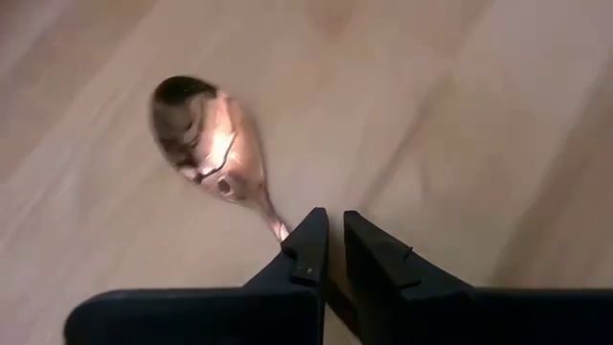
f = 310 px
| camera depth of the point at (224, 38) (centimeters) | 11.9 |
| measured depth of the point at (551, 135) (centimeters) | 9.1 |
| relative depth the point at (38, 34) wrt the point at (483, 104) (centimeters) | 4.5 |
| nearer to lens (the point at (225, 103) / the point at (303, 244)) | point at (303, 244) |
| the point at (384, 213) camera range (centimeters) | 9.6 |
